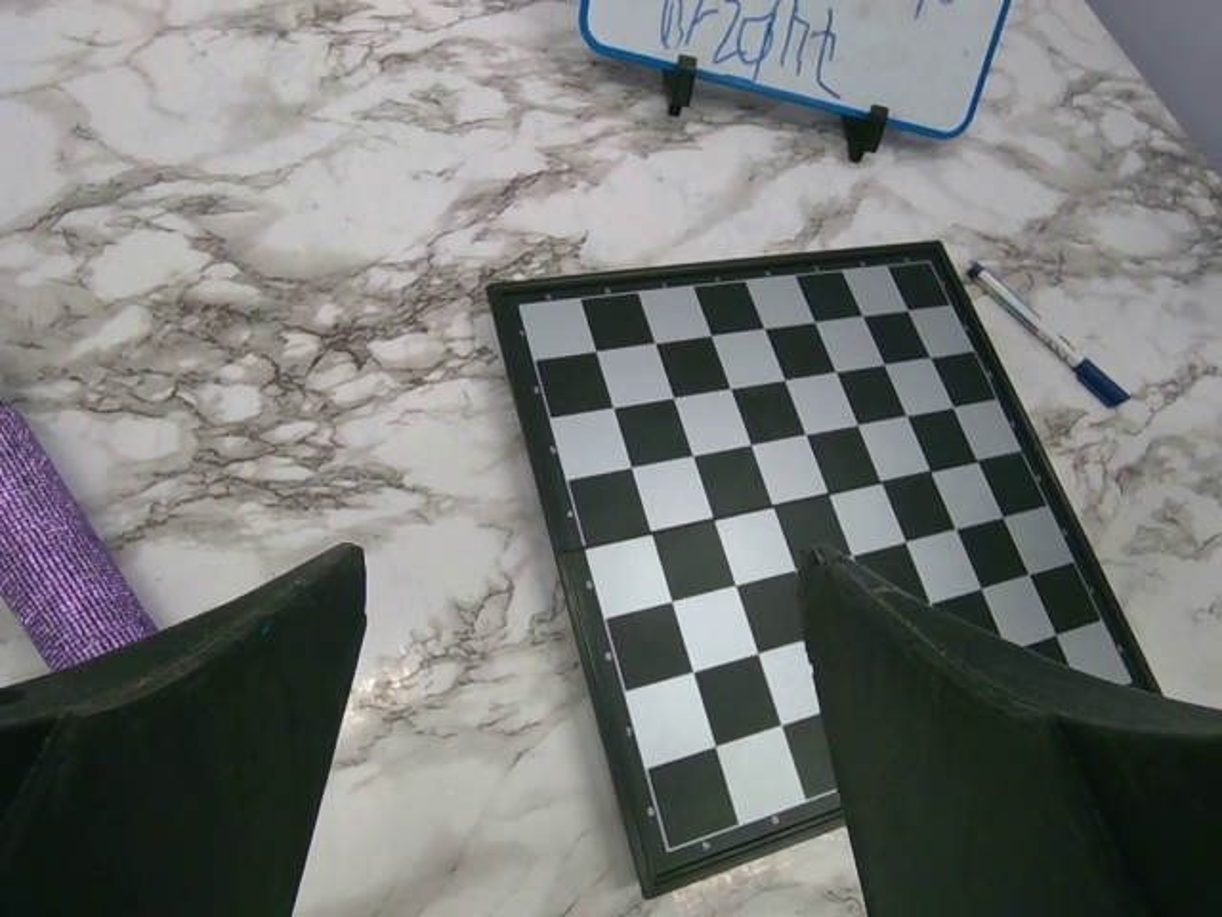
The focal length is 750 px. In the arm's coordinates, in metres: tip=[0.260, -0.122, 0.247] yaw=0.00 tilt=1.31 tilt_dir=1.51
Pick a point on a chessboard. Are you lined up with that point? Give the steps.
Chessboard: pixel (732, 415)
Where the gripper would land if lowered straight down: (492, 706)
Gap right in the image ~ 0.121 m
Gap up in the image ~ 0.157 m
Image right, in the arm's axes = (cos(yaw), sin(yaw)) = (cos(0.00), sin(0.00)) = (1.000, 0.000)
Image up, in the arm's axes = (-sin(yaw), cos(yaw)) = (0.000, 1.000)
Move = gap right * image right + gap up * image up = 0.121 * (1.000, 0.000) + 0.157 * (0.000, 1.000) = (0.121, 0.157) m
New position = tip + move = (0.260, -0.122) + (0.121, 0.157) = (0.381, 0.035) m
Distance to move = sqrt(0.121**2 + 0.157**2) = 0.198 m
Lined up (within 0.02 m)? 0.198 >= 0.02, so no
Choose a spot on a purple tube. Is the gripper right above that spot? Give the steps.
Purple tube: pixel (65, 591)
Where the gripper would land if lowered straight down: (492, 706)
Gap right in the image ~ -0.178 m
Gap up in the image ~ 0.035 m
Image right, in the arm's axes = (cos(yaw), sin(yaw)) = (cos(0.00), sin(0.00)) = (1.000, 0.000)
Image up, in the arm's axes = (-sin(yaw), cos(yaw)) = (0.000, 1.000)
Move = gap right * image right + gap up * image up = -0.178 * (1.000, 0.000) + 0.035 * (0.000, 1.000) = (-0.178, 0.035) m
New position = tip + move = (0.260, -0.122) + (-0.178, 0.035) = (0.082, -0.087) m
Distance to move = sqrt((-0.178)**2 + 0.035**2) = 0.181 m
Lined up (within 0.02 m)? 0.181 >= 0.02, so no
